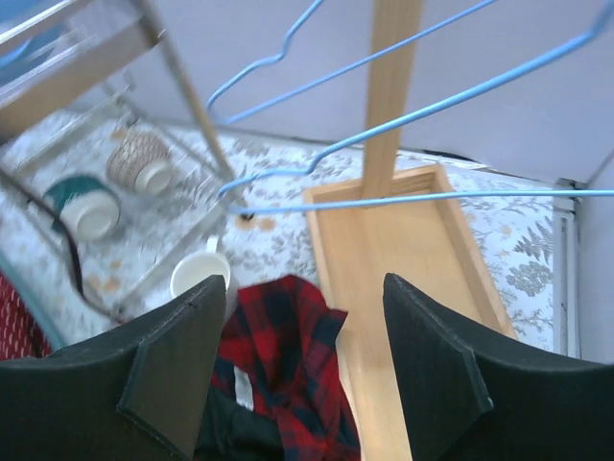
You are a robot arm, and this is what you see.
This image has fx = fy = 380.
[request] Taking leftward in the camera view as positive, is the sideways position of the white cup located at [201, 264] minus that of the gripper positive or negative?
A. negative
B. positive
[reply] B. positive
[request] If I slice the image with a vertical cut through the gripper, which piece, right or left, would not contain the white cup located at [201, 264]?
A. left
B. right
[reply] B. right
